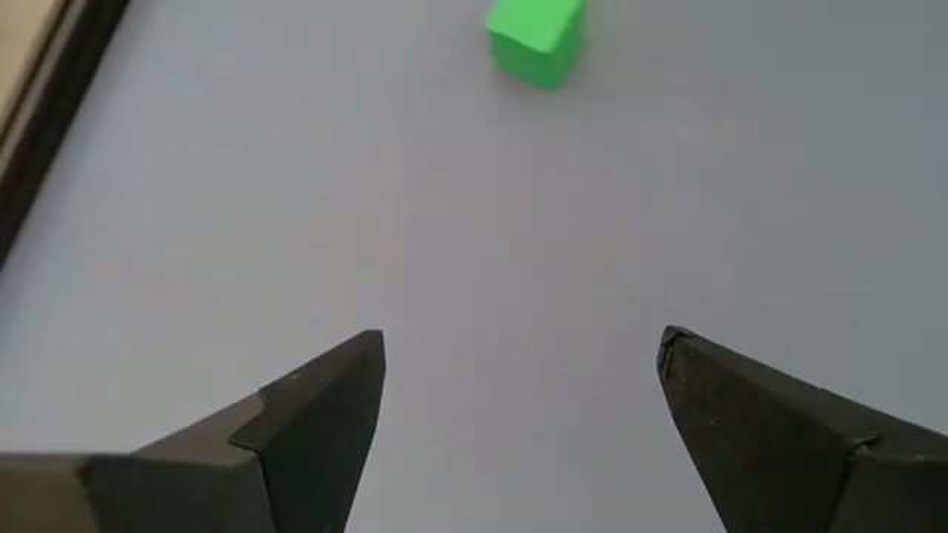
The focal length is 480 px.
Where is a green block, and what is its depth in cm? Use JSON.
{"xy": [535, 27], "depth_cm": 18.2}
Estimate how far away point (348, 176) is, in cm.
22.1
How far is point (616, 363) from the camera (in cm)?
18.6
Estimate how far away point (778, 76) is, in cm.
19.2
